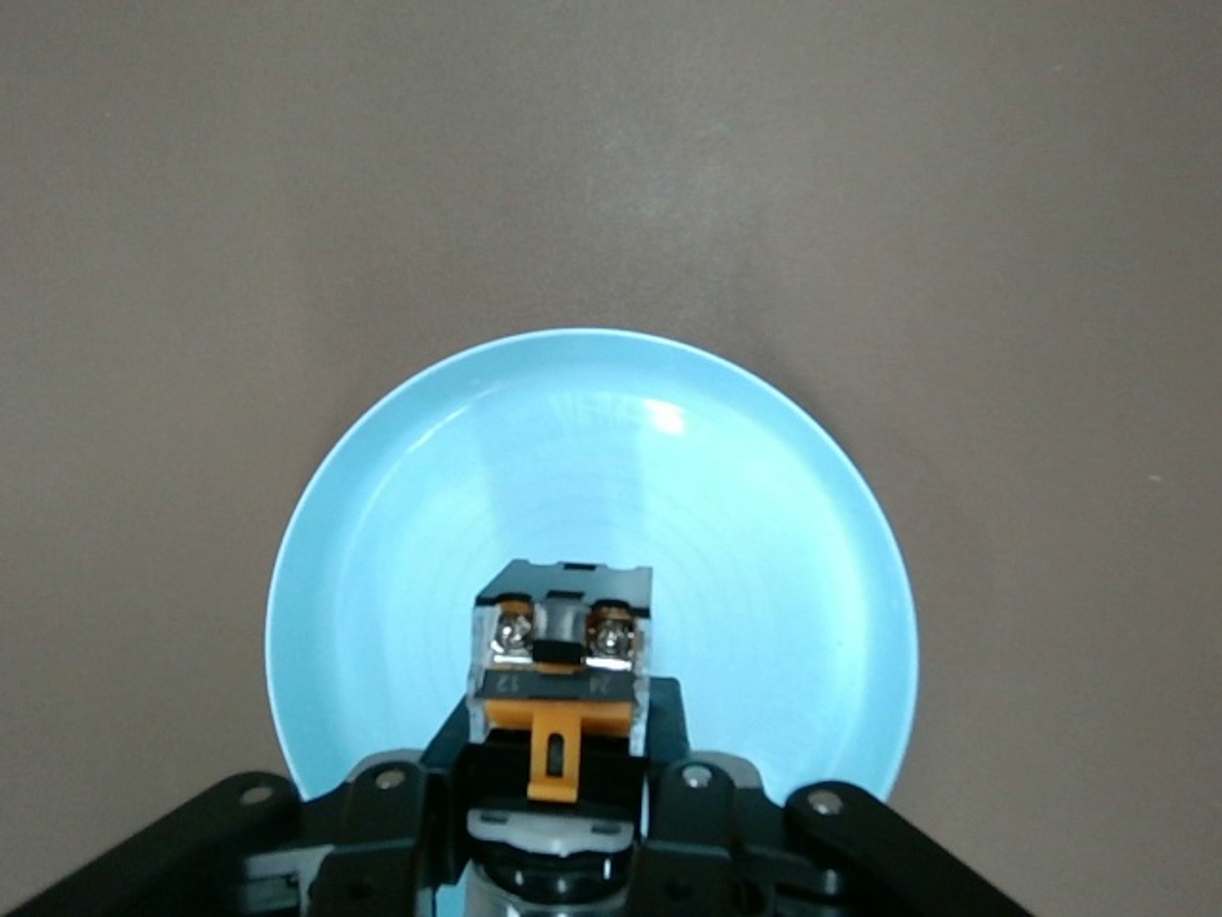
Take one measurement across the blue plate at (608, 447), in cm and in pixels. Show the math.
True size ~ 17.8 cm
Edges: (278, 562), (902, 567)
Size in the image = sqrt((902 - 278)**2 + (567 - 562)**2) = 624 px
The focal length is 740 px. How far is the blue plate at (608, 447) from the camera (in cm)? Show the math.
Distance from the camera = focal length * true size / size in the image = 740 * 17.8 / 624 = 21.1 cm
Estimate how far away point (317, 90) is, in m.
0.229
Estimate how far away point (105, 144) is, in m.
0.234
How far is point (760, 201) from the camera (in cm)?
22.3
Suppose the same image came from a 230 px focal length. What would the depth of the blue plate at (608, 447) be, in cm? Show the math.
Distance from the camera = focal length * true size / size in the image = 230 * 17.8 / 624 = 6.6 cm
